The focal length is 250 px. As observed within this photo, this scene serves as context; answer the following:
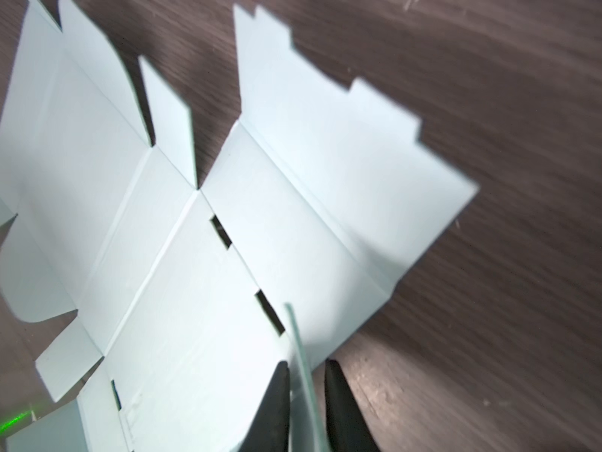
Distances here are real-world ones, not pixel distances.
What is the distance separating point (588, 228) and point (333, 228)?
81 mm

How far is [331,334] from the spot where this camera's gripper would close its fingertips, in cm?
2.0

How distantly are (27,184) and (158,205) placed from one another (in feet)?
0.493

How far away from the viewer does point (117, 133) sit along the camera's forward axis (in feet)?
0.511

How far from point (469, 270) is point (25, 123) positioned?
30.2 centimetres

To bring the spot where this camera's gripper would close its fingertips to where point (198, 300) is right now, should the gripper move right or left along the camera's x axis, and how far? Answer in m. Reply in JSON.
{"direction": "left", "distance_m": 0.056}

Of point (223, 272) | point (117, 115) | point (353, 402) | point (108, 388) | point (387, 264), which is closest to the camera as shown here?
point (353, 402)

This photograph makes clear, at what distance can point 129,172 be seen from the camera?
154 mm

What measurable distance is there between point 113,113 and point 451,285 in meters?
0.199

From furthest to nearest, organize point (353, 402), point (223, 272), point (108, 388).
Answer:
point (108, 388)
point (223, 272)
point (353, 402)

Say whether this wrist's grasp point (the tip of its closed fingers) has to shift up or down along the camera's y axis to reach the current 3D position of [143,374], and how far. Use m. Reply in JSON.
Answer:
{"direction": "down", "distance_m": 0.036}

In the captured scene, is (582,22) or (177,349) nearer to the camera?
(582,22)

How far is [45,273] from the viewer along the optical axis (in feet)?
0.672

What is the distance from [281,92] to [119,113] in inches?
4.30

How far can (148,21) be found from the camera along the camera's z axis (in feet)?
0.454

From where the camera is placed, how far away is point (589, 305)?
78mm

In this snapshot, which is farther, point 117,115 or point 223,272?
point 117,115

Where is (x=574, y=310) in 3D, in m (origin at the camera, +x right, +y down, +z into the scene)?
(0.089, 0.026, 0.079)

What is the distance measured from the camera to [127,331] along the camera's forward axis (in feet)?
0.548

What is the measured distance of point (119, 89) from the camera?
0.485 feet

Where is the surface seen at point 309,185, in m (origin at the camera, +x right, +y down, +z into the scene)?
(0.004, -0.016, 0.105)

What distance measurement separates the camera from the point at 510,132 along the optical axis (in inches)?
3.23

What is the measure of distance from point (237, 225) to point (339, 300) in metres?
0.058

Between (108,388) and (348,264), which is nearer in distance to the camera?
(348,264)

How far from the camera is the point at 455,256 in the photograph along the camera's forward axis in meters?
0.091

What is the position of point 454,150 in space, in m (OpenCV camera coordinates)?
(0.055, -0.025, 0.088)

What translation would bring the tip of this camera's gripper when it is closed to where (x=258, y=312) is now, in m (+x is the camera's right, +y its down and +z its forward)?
(-0.021, -0.013, 0.025)
